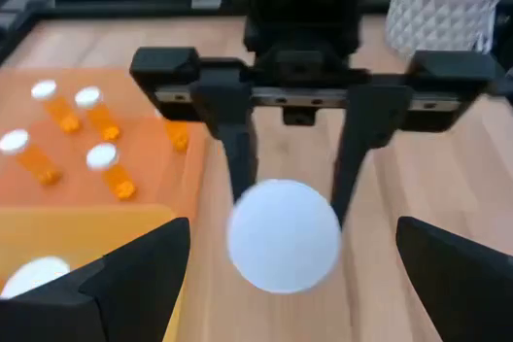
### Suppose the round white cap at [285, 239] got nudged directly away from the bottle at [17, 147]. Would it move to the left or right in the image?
right

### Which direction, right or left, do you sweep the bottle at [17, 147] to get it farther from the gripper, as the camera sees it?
left

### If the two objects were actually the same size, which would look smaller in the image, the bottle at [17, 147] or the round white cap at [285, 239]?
the bottle

